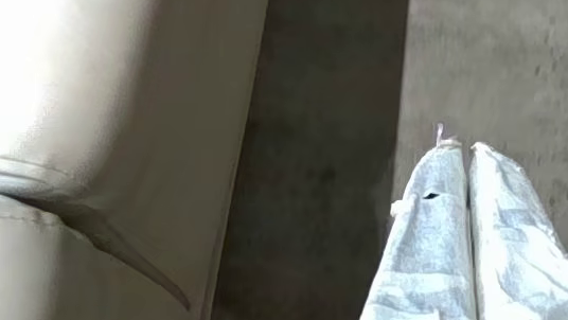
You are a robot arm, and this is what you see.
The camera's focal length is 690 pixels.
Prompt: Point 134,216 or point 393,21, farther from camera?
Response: point 393,21

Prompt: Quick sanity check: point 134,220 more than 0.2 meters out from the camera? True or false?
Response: True.

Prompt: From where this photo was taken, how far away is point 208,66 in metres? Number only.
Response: 0.451

